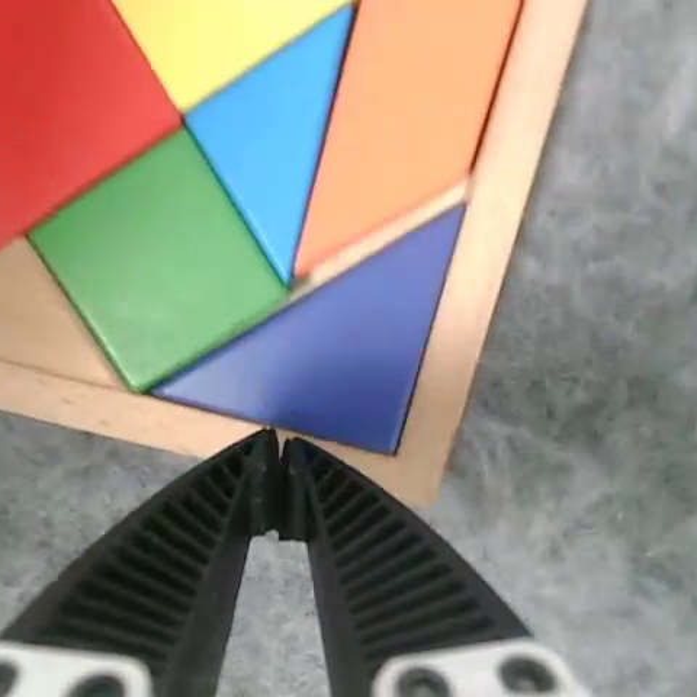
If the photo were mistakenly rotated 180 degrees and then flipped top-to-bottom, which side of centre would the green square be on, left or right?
Right.

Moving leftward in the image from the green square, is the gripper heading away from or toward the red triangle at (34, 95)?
Toward.

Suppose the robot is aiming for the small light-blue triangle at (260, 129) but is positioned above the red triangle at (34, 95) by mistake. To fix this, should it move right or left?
Right.

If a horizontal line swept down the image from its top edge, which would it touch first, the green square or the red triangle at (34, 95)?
The red triangle.

